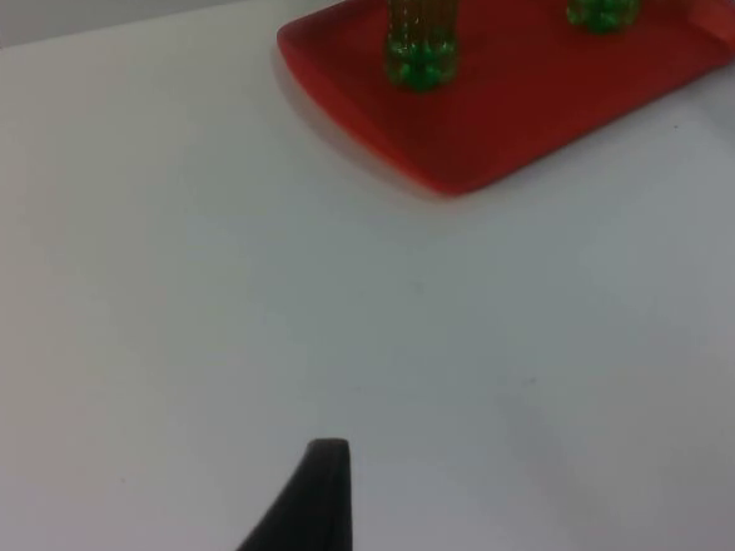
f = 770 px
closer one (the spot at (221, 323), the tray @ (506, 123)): The spot at (221, 323).
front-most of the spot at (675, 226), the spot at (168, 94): The spot at (675, 226).
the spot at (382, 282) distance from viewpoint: 51.3 centimeters.
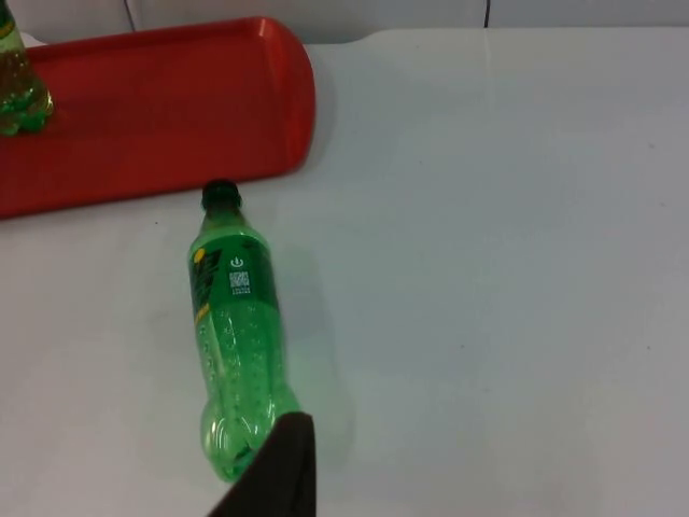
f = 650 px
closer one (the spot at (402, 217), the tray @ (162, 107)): The spot at (402, 217).
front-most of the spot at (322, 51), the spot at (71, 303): The spot at (71, 303).
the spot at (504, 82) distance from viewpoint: 65.5 centimeters.
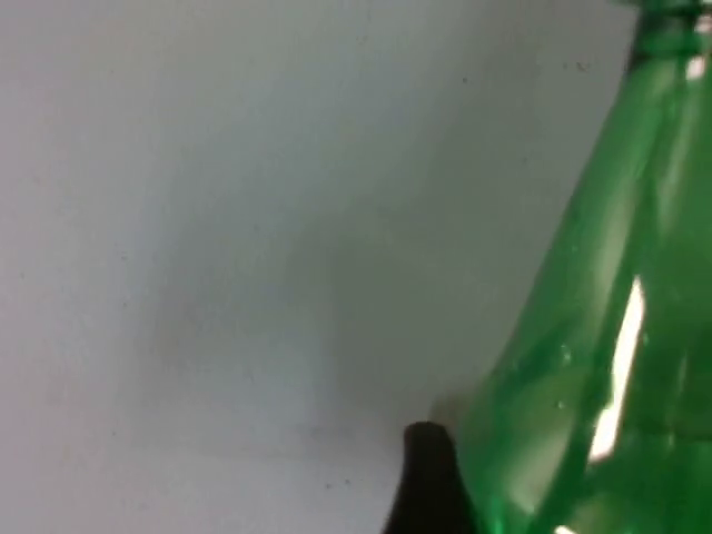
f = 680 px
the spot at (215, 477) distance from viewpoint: 13.1 centimeters.
